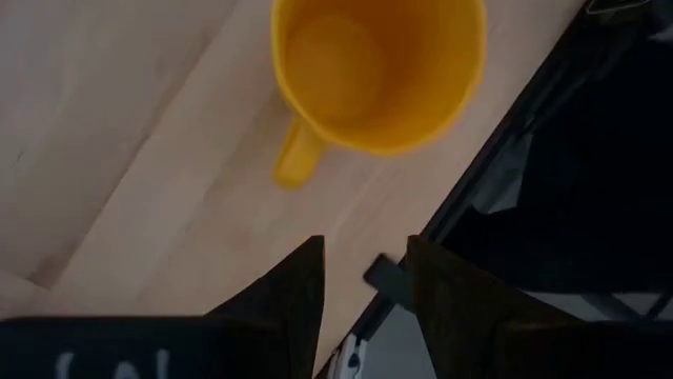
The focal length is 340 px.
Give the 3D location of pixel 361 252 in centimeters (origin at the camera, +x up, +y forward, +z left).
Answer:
(-4.7, 26.7, -1.7)

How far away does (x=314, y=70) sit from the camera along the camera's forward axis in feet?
0.73

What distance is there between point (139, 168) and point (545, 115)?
0.981ft

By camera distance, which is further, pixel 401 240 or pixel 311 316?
pixel 401 240

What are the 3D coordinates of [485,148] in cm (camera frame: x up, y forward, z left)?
(3.5, 27.1, -11.7)

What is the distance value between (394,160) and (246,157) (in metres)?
0.11

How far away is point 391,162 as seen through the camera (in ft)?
0.83

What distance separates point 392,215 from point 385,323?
9.6 cm

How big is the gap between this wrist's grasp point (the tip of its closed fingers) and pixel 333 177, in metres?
0.14

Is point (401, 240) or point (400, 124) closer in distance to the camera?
point (400, 124)

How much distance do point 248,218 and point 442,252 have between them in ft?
0.56

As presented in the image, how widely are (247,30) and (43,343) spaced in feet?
0.68

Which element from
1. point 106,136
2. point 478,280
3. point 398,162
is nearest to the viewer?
point 478,280

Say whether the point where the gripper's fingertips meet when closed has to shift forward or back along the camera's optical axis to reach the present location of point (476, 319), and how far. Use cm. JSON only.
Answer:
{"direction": "back", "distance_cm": 4.6}

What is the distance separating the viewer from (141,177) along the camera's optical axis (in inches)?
8.28

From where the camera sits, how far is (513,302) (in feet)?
0.21

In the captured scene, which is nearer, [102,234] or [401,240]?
[102,234]

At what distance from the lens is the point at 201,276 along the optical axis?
0.24 m

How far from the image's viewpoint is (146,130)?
0.672ft

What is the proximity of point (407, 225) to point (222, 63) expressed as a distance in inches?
6.94

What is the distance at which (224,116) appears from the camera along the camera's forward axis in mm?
215

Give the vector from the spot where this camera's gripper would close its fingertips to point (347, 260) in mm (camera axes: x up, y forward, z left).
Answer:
(-34, 156, 3)

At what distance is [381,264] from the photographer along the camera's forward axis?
0.879ft

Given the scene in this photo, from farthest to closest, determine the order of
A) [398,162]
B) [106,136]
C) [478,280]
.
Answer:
[398,162] → [106,136] → [478,280]

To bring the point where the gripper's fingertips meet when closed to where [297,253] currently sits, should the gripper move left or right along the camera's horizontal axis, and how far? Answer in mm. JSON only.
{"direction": "left", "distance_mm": 21}

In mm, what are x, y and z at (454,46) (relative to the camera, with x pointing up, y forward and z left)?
(69, 160, -55)

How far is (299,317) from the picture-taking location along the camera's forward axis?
0.07 meters
